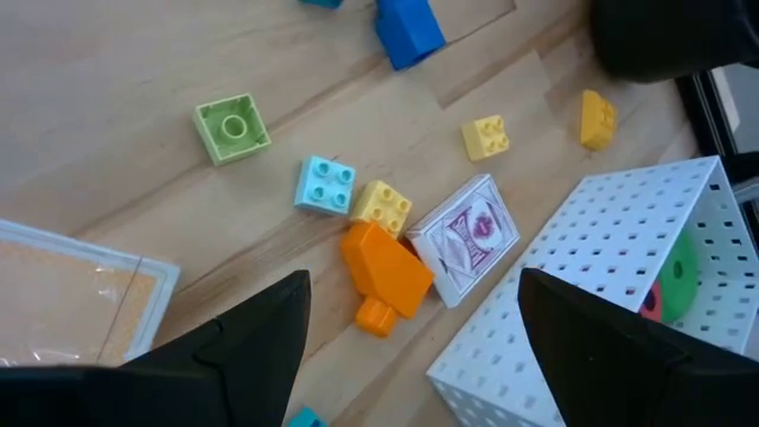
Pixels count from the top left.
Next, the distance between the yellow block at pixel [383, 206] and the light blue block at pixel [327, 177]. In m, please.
0.045m.
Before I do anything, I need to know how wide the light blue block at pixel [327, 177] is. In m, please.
0.034m.
